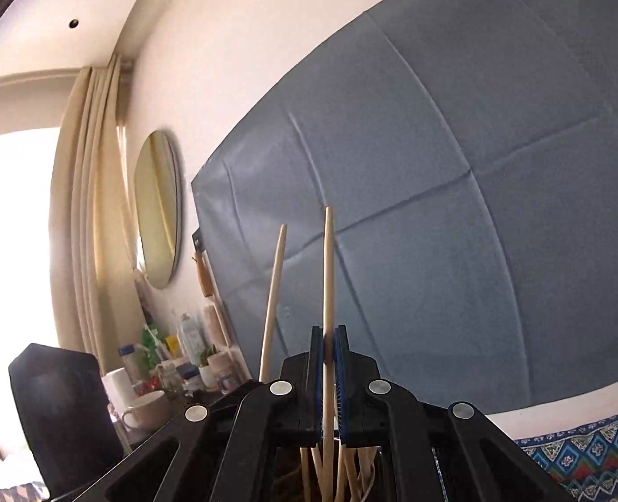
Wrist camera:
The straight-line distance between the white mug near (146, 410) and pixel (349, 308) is 47.1 cm.
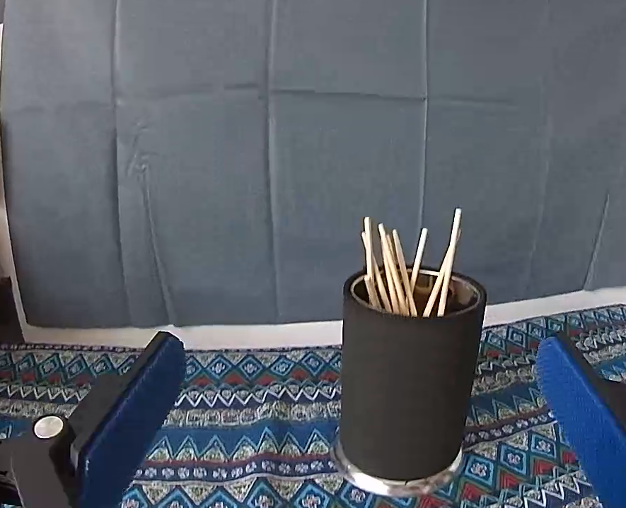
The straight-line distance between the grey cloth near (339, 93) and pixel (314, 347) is 31.8 cm.
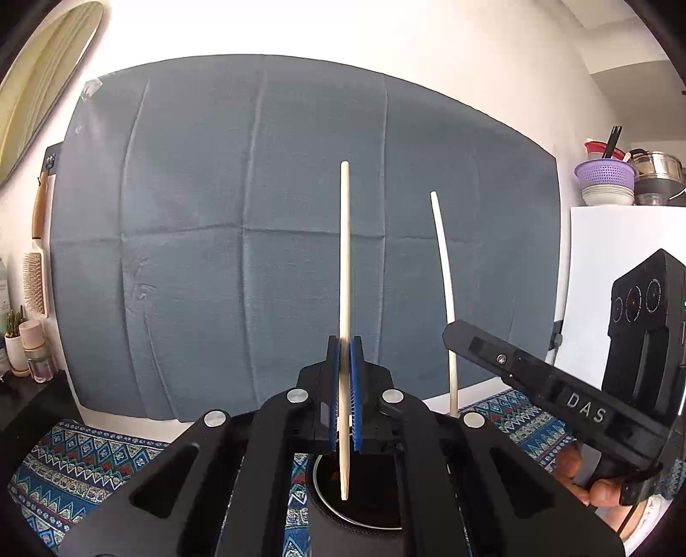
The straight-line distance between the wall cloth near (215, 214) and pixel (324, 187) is 15.7 cm.
